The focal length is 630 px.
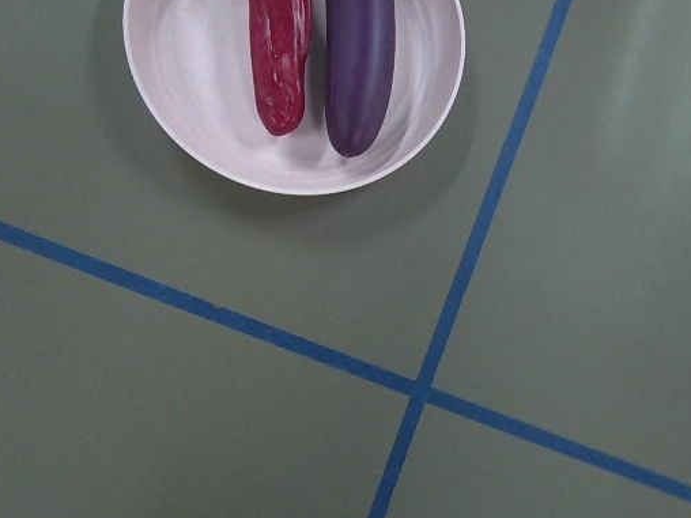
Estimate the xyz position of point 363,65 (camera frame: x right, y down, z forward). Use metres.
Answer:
(0.010, -0.107, 0.353)

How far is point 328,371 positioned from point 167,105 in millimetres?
182

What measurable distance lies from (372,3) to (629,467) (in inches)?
12.75

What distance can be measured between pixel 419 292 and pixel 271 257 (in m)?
0.094

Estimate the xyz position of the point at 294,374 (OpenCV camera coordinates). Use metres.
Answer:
(-0.031, 0.069, 0.379)

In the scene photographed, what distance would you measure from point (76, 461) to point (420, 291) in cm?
22.3

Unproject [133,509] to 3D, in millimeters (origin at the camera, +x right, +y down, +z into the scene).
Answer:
(-121, 143, 360)

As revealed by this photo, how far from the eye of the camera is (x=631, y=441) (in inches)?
15.66

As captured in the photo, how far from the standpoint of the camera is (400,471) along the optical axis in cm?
37.9

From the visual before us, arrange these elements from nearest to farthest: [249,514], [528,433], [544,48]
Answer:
[249,514] < [528,433] < [544,48]

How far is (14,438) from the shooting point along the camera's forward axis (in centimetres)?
35.7

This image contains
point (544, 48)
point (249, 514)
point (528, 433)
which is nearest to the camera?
point (249, 514)

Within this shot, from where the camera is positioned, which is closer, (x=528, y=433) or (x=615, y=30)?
(x=528, y=433)

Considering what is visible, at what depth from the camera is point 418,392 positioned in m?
0.386

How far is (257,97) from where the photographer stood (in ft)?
1.204

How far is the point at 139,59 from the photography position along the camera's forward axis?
36.3 centimetres

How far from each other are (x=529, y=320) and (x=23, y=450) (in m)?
0.309

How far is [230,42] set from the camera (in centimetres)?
38.9

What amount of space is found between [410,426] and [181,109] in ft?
0.766

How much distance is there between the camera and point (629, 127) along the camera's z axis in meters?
0.422

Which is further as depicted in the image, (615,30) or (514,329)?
(615,30)

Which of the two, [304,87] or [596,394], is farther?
[596,394]

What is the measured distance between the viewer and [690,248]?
417mm
